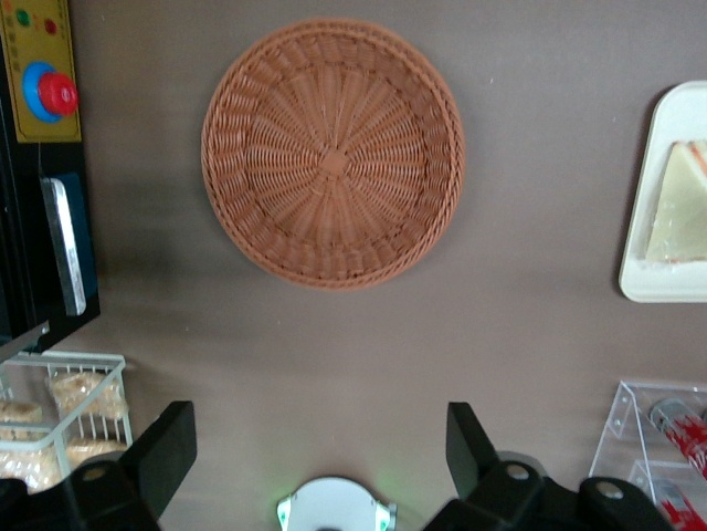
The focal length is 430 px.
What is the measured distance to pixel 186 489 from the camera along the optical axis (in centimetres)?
72.4

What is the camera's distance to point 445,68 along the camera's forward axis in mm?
482

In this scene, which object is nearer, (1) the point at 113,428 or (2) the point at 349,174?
(2) the point at 349,174

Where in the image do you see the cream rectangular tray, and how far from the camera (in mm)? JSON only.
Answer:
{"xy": [650, 283], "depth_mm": 555}

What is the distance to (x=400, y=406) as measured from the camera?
0.645 m

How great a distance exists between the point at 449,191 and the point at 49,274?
45.2cm

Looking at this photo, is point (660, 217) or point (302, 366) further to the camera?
point (302, 366)

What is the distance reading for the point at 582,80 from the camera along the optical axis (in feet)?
1.577

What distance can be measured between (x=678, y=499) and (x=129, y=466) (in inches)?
31.76

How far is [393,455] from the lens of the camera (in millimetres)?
678

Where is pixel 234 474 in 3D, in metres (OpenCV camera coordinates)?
(-0.202, 0.336, 0.707)

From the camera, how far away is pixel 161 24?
18.93 inches

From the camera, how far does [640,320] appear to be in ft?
1.899

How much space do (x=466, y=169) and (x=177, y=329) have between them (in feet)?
1.489

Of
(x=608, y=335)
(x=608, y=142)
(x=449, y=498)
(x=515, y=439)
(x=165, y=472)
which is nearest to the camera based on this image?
(x=165, y=472)

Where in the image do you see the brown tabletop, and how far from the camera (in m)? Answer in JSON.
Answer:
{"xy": [530, 354], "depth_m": 0.605}

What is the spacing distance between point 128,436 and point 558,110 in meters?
0.754

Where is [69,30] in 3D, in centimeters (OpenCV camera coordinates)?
(-31.7, -26.5, 47.0)

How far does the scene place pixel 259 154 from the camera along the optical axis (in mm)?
515
